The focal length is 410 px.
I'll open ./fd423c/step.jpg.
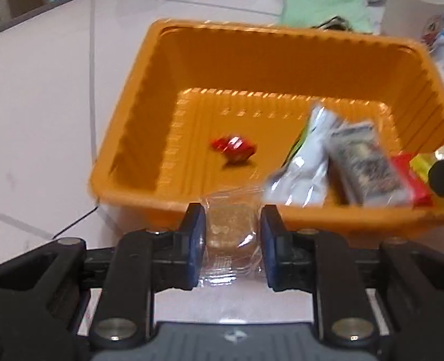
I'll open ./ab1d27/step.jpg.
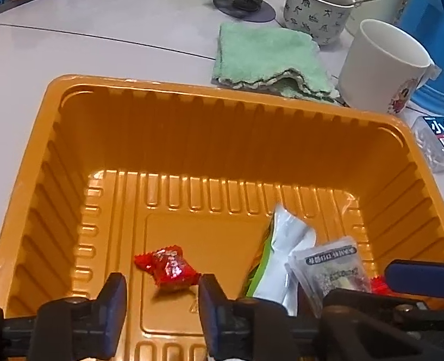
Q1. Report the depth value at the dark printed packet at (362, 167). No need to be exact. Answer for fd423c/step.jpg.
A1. I'd estimate 29 cm.

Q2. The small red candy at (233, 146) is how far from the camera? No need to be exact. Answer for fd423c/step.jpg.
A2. I'd say 33 cm.

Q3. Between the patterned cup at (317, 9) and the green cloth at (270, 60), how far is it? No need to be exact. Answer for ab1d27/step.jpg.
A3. Estimated: 11 cm.

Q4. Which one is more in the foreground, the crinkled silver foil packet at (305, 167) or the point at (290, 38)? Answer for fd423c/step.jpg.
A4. The crinkled silver foil packet at (305, 167) is nearer the lens.

